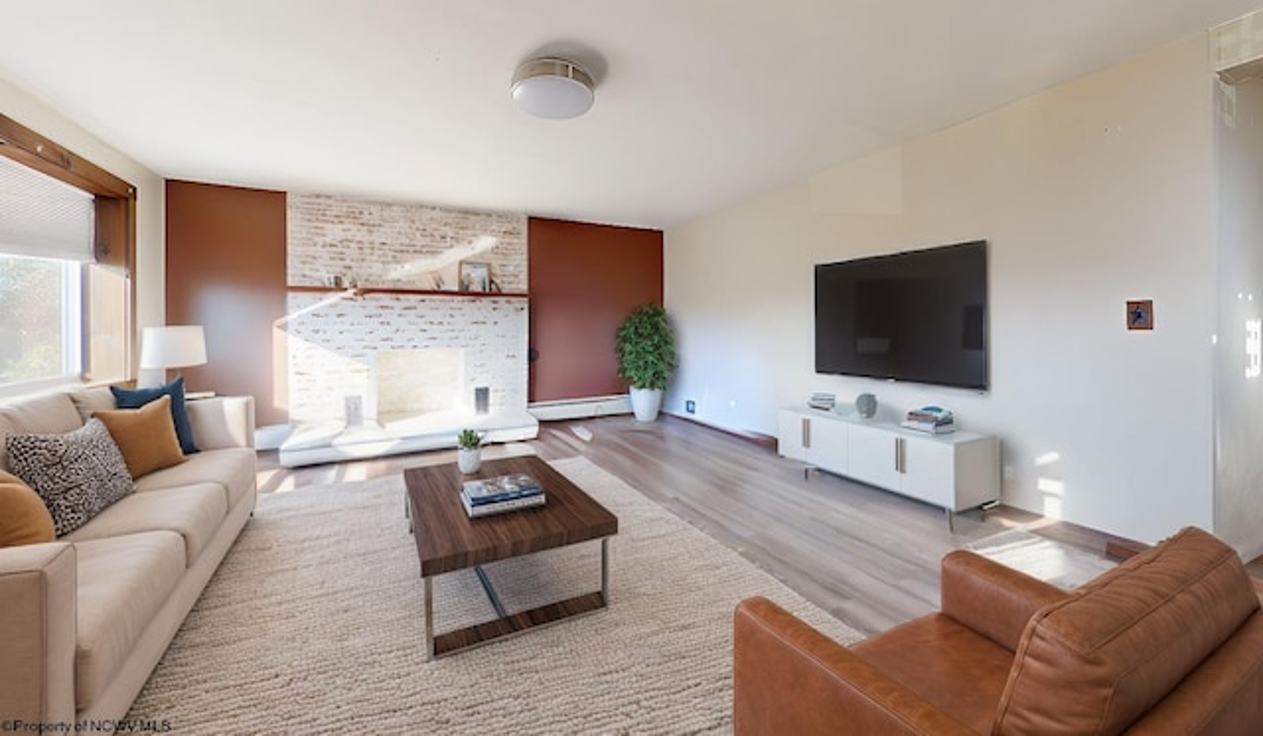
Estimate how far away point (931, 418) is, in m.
3.55
